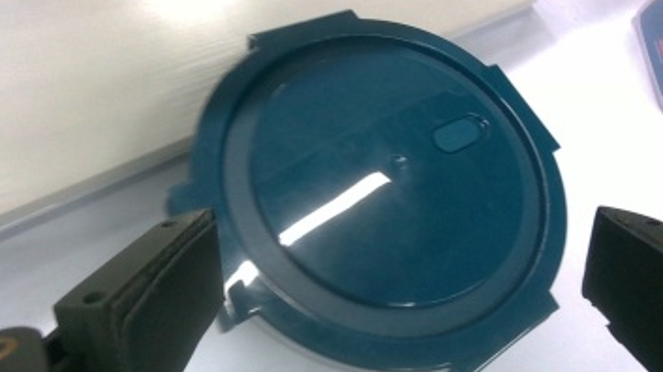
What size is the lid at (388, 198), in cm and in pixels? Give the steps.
Real span ≈ 14.3 cm
Opposite edges: (200, 125), (557, 264)
Span in pixels = √((557 − 200)² + (264 − 125)²) = 383 px
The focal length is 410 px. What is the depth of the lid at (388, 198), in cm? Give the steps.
Depth = focal length × real span ÷ span in pixels = 410 × 14.3 ÷ 383 = 15.3 cm
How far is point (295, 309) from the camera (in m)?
0.13
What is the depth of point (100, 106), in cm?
19.7
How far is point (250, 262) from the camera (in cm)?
12.9
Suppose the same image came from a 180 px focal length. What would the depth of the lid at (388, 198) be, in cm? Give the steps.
Depth = focal length × real span ÷ span in pixels = 180 × 14.3 ÷ 383 = 6.7 cm
